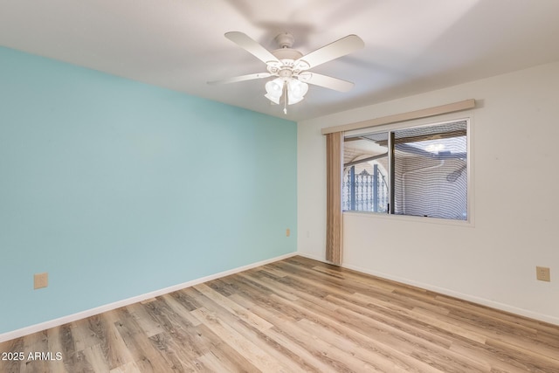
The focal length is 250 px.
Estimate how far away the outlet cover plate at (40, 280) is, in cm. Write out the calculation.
Edges: (40, 272), (40, 288)
Physical size ≈ 13.3 cm
Size in the image = 288 - 272 = 16 px
Distance = focal length × physical size / size in the image = 250 × 13.3 / 16 = 207.8 cm
